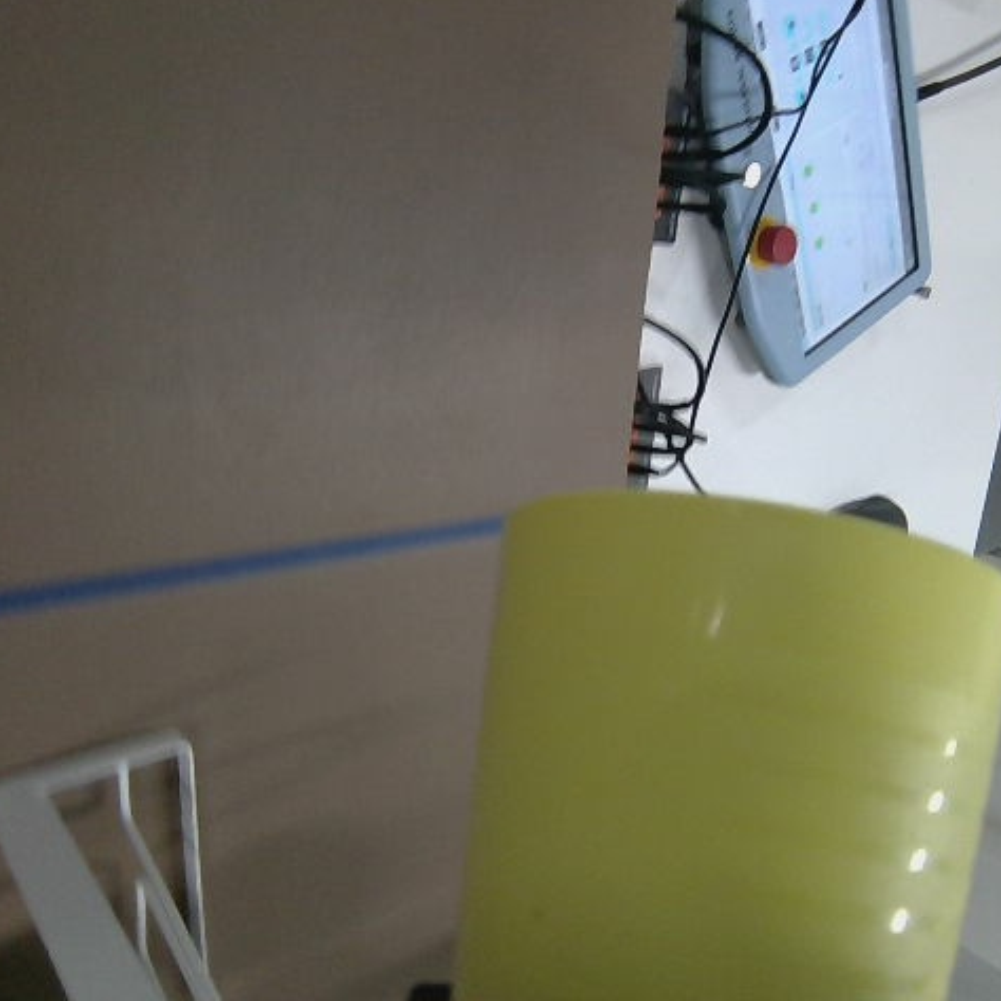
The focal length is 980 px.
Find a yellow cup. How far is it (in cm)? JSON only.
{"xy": [742, 721], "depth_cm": 11.2}
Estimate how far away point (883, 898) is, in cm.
11.7
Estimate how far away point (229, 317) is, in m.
0.376
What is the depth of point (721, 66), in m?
0.616
